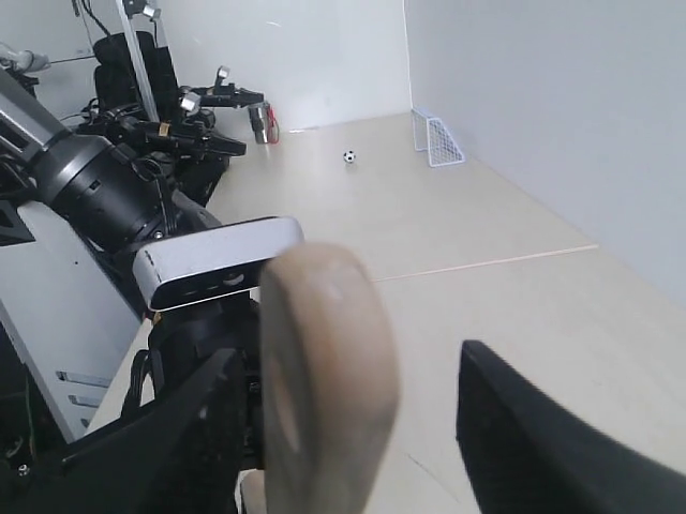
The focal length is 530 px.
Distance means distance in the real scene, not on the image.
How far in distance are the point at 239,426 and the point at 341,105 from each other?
169.1cm

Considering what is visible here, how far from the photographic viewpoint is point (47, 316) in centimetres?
125.1

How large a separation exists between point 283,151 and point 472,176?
639 mm

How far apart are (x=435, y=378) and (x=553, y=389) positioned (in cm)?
11.6

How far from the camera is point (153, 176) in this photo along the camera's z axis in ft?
1.106

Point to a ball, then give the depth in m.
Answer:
[349,156], 1.373 m

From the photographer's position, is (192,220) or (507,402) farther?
(192,220)

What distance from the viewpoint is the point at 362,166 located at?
1313 millimetres

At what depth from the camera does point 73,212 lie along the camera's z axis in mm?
319

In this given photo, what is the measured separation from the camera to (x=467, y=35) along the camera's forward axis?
1156 millimetres

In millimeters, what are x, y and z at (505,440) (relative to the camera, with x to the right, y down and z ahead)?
(29, 36, 94)

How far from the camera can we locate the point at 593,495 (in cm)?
6.4

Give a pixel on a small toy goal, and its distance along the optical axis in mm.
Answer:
[437, 139], 1338 mm

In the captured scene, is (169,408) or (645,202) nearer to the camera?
(169,408)

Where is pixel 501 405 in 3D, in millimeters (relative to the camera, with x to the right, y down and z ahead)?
(28, 30, 94)

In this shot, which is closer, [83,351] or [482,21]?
[482,21]

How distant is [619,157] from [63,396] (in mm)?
1333

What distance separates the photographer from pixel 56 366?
1.304 meters

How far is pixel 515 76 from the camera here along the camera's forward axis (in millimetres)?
955
